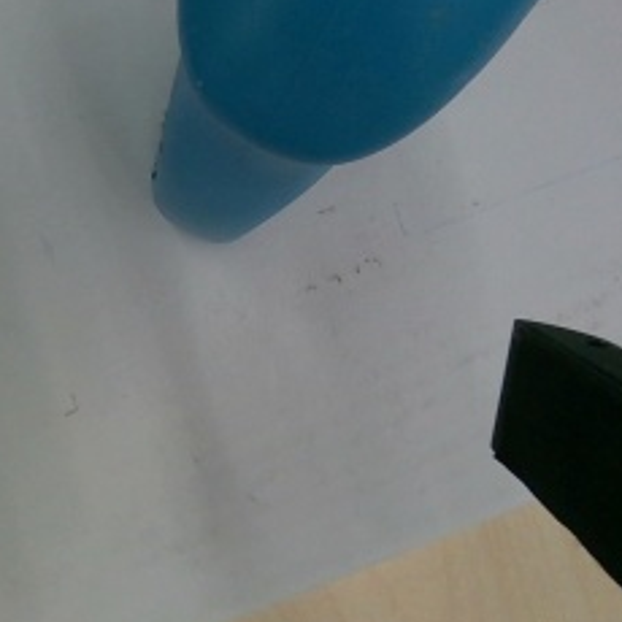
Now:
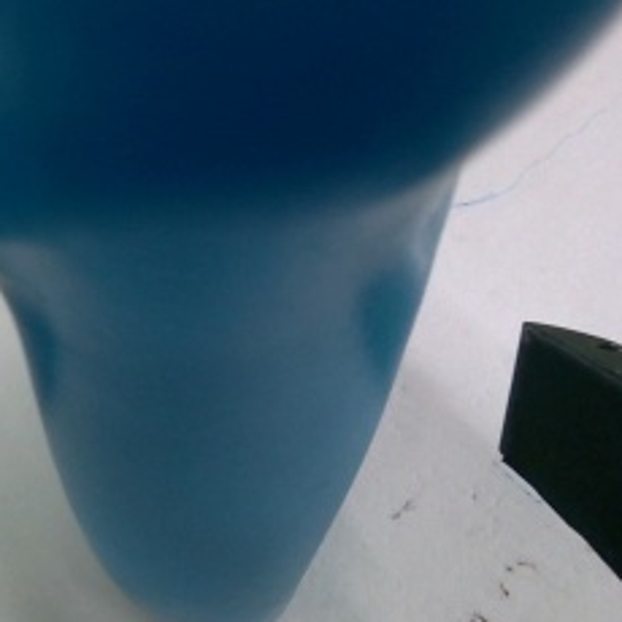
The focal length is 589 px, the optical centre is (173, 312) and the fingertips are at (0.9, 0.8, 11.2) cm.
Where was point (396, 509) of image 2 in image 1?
[323, 208]
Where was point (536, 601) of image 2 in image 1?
[370, 280]
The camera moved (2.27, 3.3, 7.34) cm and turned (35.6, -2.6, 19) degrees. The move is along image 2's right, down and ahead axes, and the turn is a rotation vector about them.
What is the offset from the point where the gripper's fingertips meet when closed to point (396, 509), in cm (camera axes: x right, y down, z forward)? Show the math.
Same point in image 1: (323, 208)
Lens distortion: small, but the shift is too small to rely on once the turn is undone
Estimated depth ≈ 14.7 cm
Right of the camera = (x - centre x) · depth / focal length = (396 - 173) · 14.7 / 589 = 5.6 cm
Down from the camera = (y - centre y) · depth / focal length = (509 - 312) · 14.7 / 589 = 4.9 cm
Offset = (right, down, depth) - fingertips = (5.6, 4.9, 14.7) - (0.9, 0.8, 11.2) = (4.7, 4.1, 3.5) cm
Is that point where the fingertips would close? no
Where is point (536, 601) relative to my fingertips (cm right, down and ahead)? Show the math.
Same point in image 1: (370, 280)
Lens distortion: small
Corrected for the turn = (370, 280) rotated by (-35.6, 2.6, -19) degrees = (474, 595)
Shift in x = 474 - 536 = -62 px
Pixels from centre = 474 - 173 = 301 px
Depth = (focal length · move right - pixels from centre · move ahead) / shift = (589 · 2.27 - 301 · 7.34) / (-62) = (1337.03 - 2209.34) / (-62) = -872.31 / (-62) = 14.1 cm
Right of the camera ≈ 8.8 cm
Down from the camera ≈ 7.0 cm
Offset = (right, down, depth) - fingertips = (8.8, 7.0, 14.1) - (0.9, 0.8, 11.2) = (7.9, 6.2, 2.9) cm
Is that point where the fingertips would close? no
